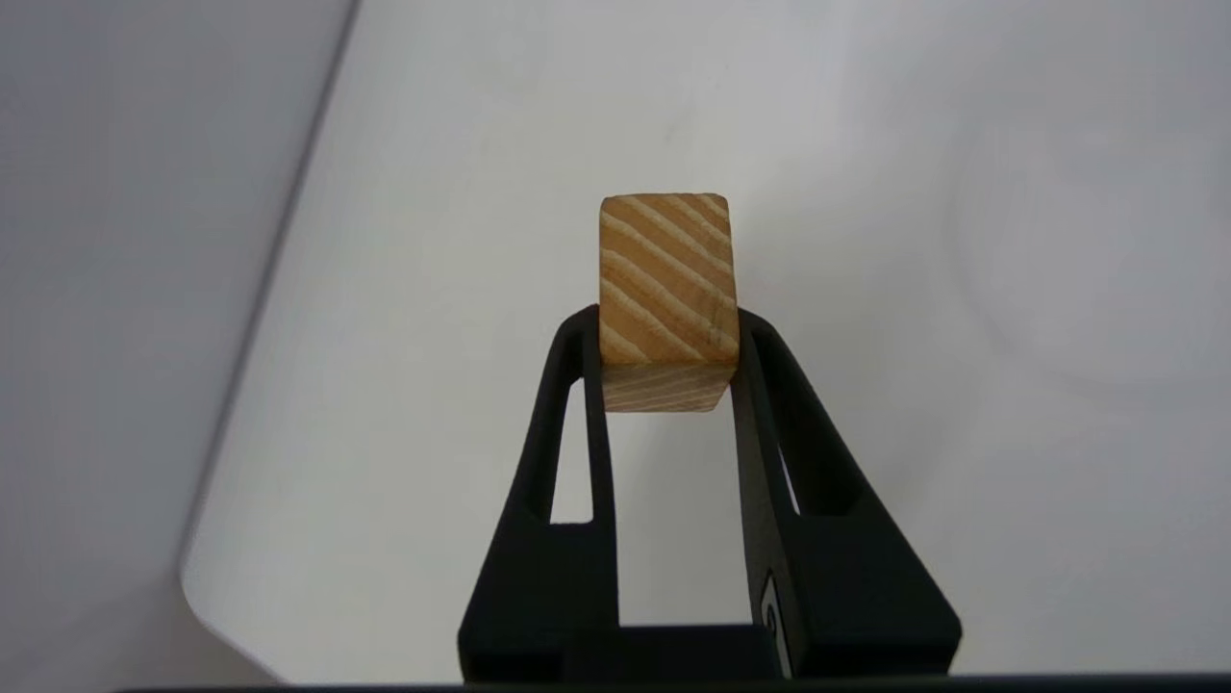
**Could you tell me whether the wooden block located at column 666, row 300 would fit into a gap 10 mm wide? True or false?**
False

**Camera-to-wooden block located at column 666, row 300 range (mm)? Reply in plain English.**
I'd say 113 mm.

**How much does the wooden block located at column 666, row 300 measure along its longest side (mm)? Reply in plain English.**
Approximately 45 mm.

